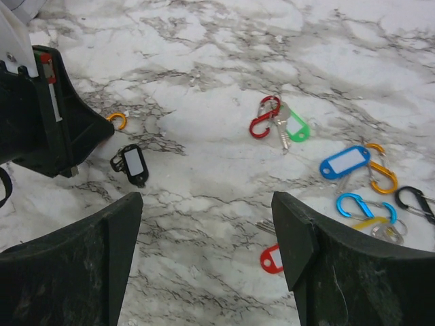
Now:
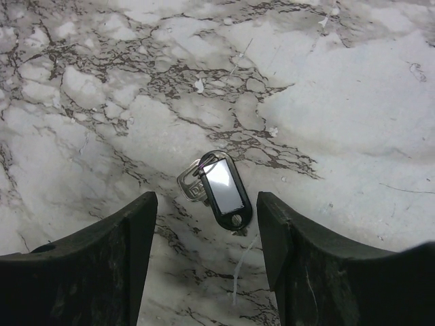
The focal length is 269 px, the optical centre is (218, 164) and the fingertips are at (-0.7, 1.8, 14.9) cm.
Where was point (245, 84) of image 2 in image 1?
[150, 111]
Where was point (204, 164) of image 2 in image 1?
[124, 151]
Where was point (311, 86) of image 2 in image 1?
[184, 110]
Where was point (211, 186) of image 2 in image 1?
[127, 162]
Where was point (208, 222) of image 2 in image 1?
[125, 182]
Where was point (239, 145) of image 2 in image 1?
[145, 141]
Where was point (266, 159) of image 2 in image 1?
[159, 147]
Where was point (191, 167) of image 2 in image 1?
[117, 153]
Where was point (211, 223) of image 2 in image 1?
[126, 183]
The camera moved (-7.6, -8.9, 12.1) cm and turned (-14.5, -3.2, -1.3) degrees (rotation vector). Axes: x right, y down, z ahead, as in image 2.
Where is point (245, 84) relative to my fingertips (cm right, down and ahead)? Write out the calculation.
In image 1: (150, 111)
Lens distortion: small
With the camera's turn undone = (150, 111) rotated by (14.5, 3.2, 1.3) degrees = (163, 35)
Shift in x = 163 - 245 = -82 px
Pixels from centre = 163 - 218 = -55 px
Depth = (focal length · move right - pixels from centre · move ahead) / shift = (269 · (-7.6) - (-55) · 12.1) / (-82) = (-2044.4 - (-665.5)) / (-82) = -1378.9 / (-82) = 16.8 cm
Right of the camera = (x - centre x) · depth / focal length = (245 - 218) · 16.8 / 269 = 1.7 cm
Down from the camera = (y - centre y) · depth / focal length = (84 - 164) · 16.8 / 269 = -5.0 cm
From the fingertips = (right, down, depth) - fingertips = (1.7, -5.0, 16.8) - (-0.7, 1.8, 14.9) = (2.4, -6.8, 1.9) cm
Would closing now pinch that exact spot? no
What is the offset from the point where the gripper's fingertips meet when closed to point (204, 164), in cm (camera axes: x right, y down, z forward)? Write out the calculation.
In image 1: (124, 151)
Lens distortion: small
With the camera's turn undone = (124, 151) rotated by (14.5, 3.2, 1.3) degrees = (138, 79)
Shift in y = 79 - 164 = -85 px
Pixels from centre = 79 - 164 = -85 px
Depth = (focal length · move down - pixels from centre · move ahead) / shift = (269 · (-8.9) - (-85) · 12.1) / (-85) = (-2394.1 - (-1028.5)) / (-85) = -1365.6 / (-85) = 16.1 cm
Right of the camera = (x - centre x) · depth / focal length = (204 - 218) · 16.1 / 269 = -0.8 cm
Down from the camera = (y - centre y) · depth / focal length = (164 - 164) · 16.1 / 269 = 0.0 cm
From the fingertips = (right, down, depth) - fingertips = (-0.8, 0.0, 16.1) - (-0.7, 1.8, 14.9) = (-0.1, -1.8, 1.2) cm
Would closing now pinch that exact spot? no
